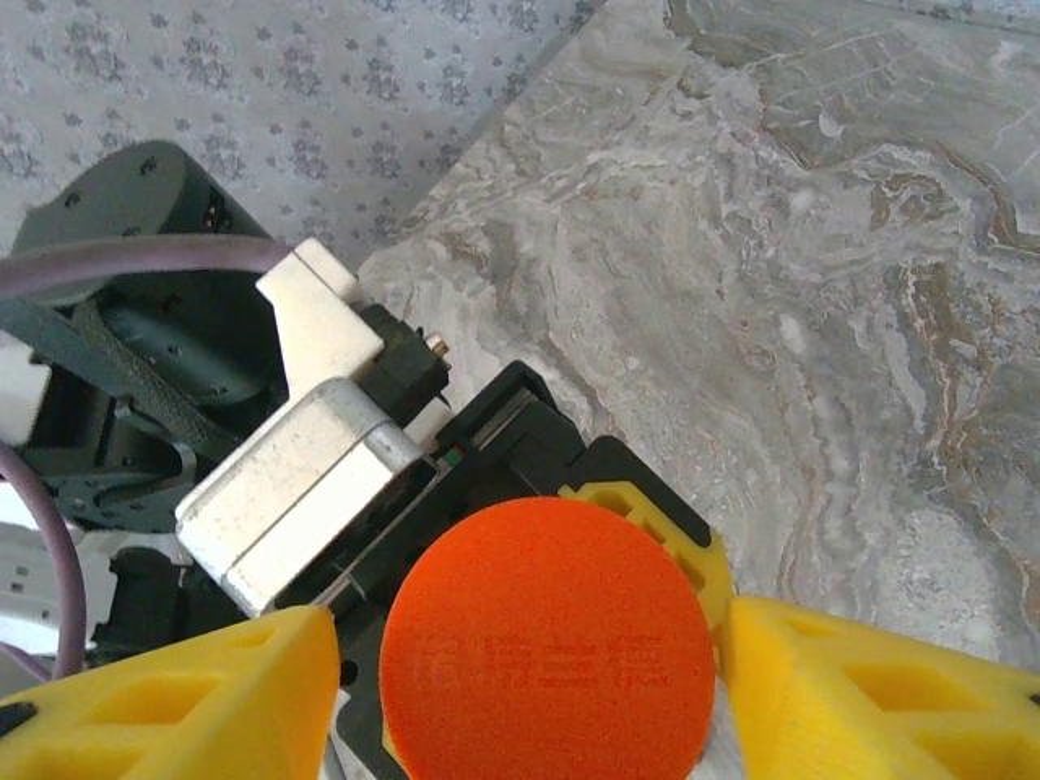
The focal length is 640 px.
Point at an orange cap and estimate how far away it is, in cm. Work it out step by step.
Location: (546, 641)
Endpoints: (384, 638), (709, 638)
Span in the image = 709 - 384 = 325 px
Actual span: about 4.8 cm
Distance from the camera = focal length * actual span / span in the image = 640 * 4.8 / 325 = 9.5 cm
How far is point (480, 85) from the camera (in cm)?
74.1
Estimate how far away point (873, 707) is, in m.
0.061
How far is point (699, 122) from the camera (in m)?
0.552
